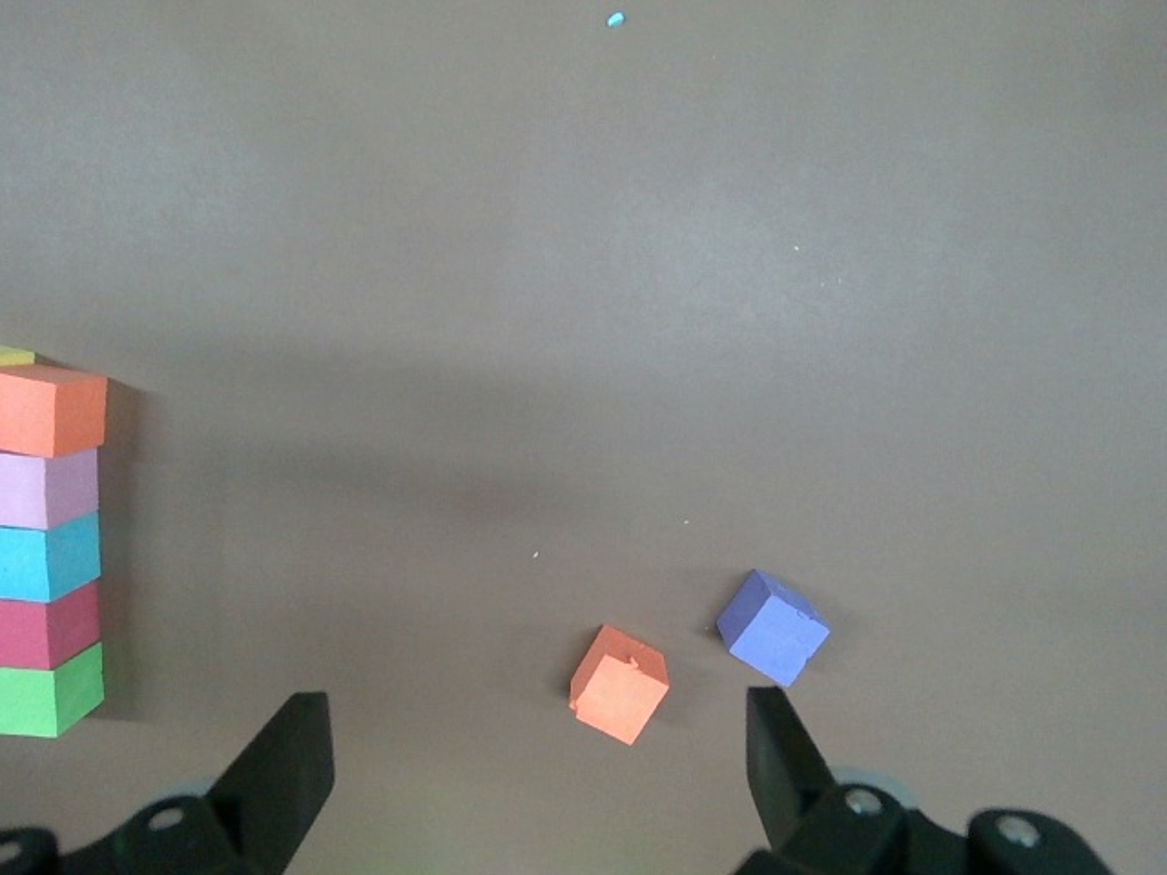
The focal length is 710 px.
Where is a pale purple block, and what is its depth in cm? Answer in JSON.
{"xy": [46, 493], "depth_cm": 54.2}
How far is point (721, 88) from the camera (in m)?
0.534
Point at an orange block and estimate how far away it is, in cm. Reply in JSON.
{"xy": [622, 675], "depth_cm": 56.1}
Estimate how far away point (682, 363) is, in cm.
57.2
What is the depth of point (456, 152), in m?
0.546
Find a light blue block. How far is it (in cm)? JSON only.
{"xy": [50, 564], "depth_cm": 55.5}
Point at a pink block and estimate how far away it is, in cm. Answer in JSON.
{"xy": [42, 633], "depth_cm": 56.3}
